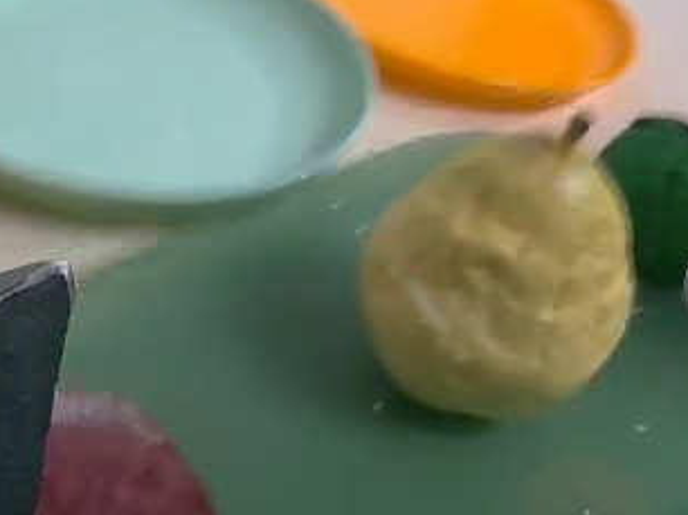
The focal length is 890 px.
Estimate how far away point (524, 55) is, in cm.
45.2
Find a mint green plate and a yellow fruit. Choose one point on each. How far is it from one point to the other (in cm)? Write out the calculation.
Mint green plate: pixel (104, 64), depth ≈ 35.7 cm
Yellow fruit: pixel (498, 277), depth ≈ 21.6 cm
Gap in the image plane ≈ 14.8 cm
Depth gap = 35.7 - 21.6 = 14.1 cm
Straight-line distance = sqrt(gap in the image plane^2 + depth gap^2) = sqrt(14.8^2 + 14.1^2) = 20.4 cm
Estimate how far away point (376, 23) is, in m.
0.437
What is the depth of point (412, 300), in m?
0.226
